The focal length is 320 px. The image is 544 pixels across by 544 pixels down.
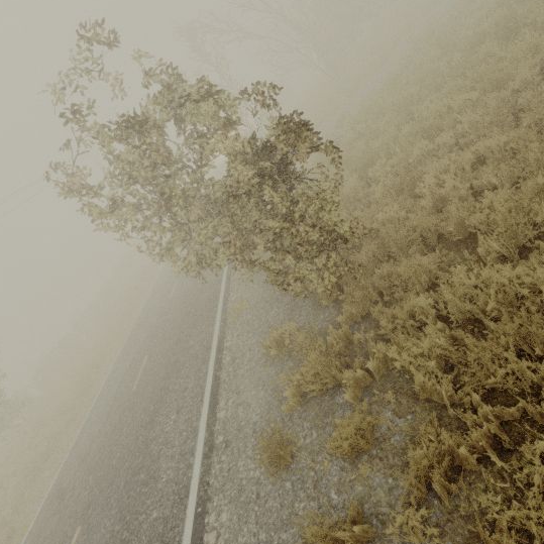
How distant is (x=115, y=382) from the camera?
1209 cm

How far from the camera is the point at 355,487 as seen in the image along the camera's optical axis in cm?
387

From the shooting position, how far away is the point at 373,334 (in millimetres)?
5267

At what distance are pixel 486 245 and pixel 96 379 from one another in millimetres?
16173

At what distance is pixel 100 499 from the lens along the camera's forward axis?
7.18 metres

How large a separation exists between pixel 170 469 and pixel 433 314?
17.8ft

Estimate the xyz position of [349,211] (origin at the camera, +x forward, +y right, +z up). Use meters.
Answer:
(8.19, 1.94, 1.55)

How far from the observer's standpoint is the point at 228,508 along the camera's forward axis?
16.3 ft

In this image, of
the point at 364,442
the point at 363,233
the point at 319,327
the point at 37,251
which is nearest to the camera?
the point at 364,442

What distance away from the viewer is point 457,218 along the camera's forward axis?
5.18m

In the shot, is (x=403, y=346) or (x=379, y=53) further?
(x=379, y=53)

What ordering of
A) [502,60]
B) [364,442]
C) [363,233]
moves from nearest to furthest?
[364,442] < [363,233] < [502,60]

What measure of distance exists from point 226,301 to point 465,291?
6910 mm

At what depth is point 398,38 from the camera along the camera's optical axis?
18.2 metres

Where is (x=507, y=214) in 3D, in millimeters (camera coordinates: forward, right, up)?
(4288, 3001, 754)

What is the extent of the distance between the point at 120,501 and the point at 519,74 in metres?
11.4

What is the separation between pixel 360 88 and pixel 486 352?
17502 millimetres

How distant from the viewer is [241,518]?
4712mm

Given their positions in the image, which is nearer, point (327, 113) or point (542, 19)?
point (542, 19)

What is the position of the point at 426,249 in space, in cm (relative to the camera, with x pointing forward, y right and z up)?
(578, 267, 41)

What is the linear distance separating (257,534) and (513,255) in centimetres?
495

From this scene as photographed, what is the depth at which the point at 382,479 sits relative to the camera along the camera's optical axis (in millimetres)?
3789

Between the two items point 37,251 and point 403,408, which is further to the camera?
point 37,251
